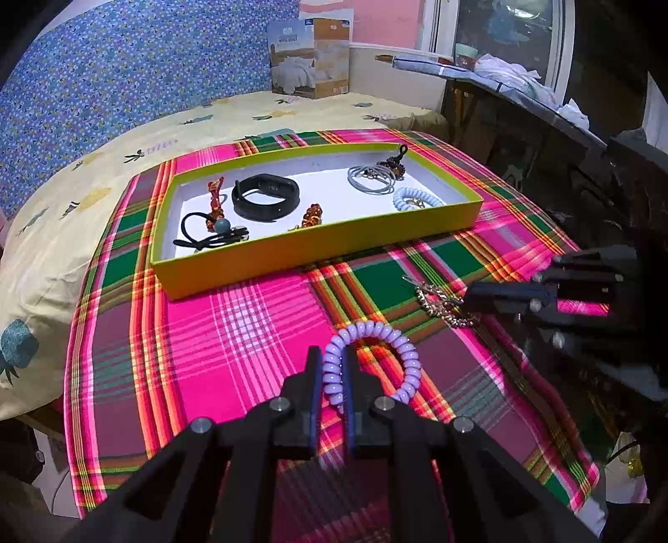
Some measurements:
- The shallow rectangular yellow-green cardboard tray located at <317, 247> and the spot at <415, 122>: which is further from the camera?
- the spot at <415, 122>
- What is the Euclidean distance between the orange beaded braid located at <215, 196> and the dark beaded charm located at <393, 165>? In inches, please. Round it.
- 8 in
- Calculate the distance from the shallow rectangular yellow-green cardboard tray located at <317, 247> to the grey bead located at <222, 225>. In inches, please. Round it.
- 3 in
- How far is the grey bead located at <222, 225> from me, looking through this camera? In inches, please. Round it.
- 7 in
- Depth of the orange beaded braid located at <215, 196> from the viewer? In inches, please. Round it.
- 9 in
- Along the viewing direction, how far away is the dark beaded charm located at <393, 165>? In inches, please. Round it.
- 11 in
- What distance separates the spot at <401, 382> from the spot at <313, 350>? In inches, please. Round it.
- 2 in
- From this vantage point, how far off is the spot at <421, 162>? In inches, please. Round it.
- 11 in
